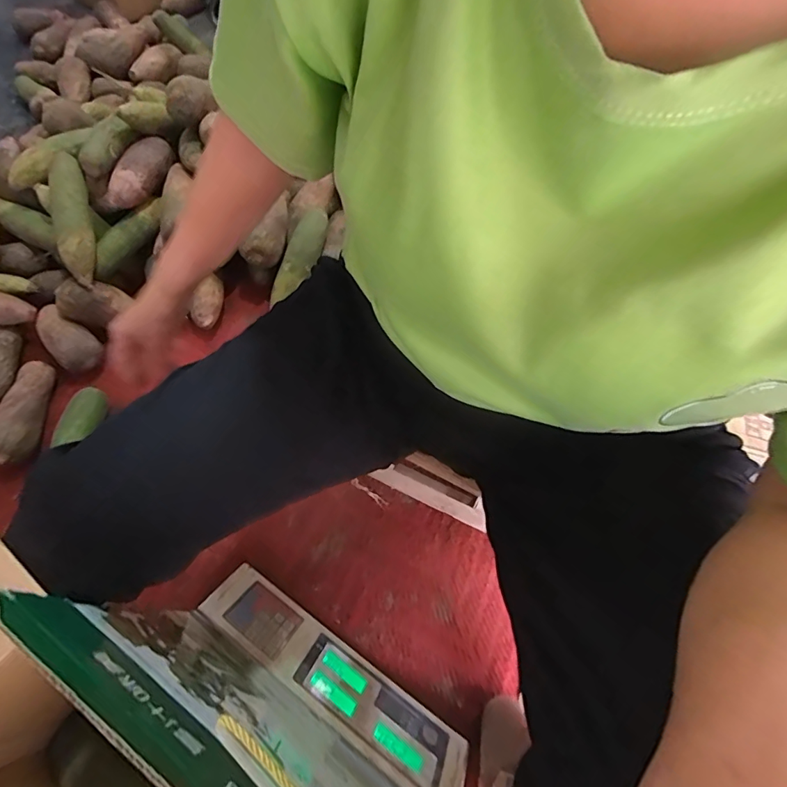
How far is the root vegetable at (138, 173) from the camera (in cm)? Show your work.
Edges: (156, 136), (121, 209)
Physical span ≈ 13.8 cm
Span in the image = √((156 − 121)² + (209 − 136)²) = 81 px
Focal length ≈ 460 px
Depth = focal length × physical span / span in the image = 460 × 13.8 / 81 = 78.4 cm
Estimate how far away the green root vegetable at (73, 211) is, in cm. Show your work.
Edges: (61, 151), (87, 287)
Physical span ≈ 22.0 cm
Span in the image = √((87 − 61)² + (287 − 151)²) = 138 px
Depth = focal length × physical span / span in the image = 460 × 22.0 / 138 = 73.3 cm
